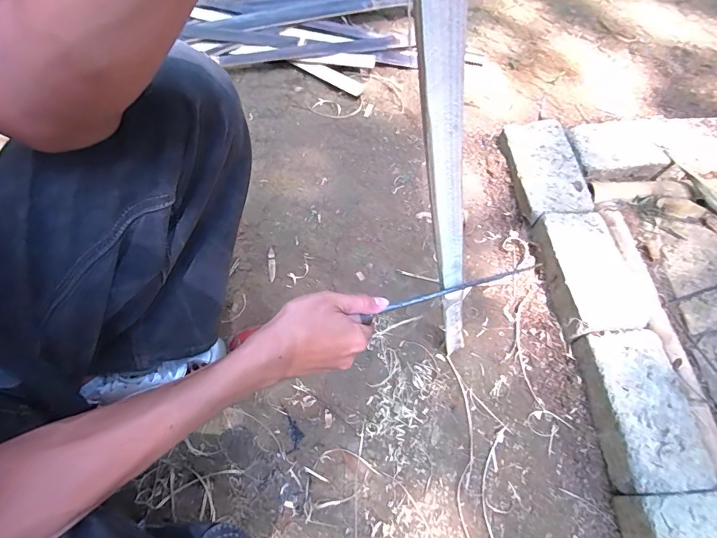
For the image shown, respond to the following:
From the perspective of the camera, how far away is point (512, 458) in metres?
0.586

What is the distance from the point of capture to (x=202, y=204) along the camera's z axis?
357mm

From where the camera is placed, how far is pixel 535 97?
0.928 meters

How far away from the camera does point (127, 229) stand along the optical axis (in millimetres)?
331

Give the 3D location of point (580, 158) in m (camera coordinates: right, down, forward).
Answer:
(0.403, -0.202, 0.760)

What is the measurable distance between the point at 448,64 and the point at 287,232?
53.4 centimetres

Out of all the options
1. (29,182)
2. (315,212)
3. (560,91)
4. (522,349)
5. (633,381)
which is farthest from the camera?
(560,91)

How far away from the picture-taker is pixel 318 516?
20.82 inches

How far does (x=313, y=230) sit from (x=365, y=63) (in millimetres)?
437

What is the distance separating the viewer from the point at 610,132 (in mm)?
789

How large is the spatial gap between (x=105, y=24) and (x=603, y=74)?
1.124 meters

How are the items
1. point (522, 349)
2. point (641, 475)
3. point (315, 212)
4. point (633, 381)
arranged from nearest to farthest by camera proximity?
1. point (641, 475)
2. point (633, 381)
3. point (522, 349)
4. point (315, 212)

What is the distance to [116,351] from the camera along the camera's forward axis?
0.473 meters

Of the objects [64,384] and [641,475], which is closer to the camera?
[64,384]

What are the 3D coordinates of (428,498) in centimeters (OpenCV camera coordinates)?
(9.5, 31.2, 55.6)

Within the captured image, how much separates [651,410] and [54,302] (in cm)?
69.5

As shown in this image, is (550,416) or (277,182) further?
(277,182)

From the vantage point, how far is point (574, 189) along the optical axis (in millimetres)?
726

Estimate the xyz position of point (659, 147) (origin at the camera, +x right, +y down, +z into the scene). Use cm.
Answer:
(55.5, -22.5, 77.4)

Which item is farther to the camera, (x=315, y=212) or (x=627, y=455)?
(x=315, y=212)

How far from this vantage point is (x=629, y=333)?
1.986 feet

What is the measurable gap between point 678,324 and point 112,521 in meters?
0.755

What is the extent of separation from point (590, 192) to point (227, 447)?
724mm
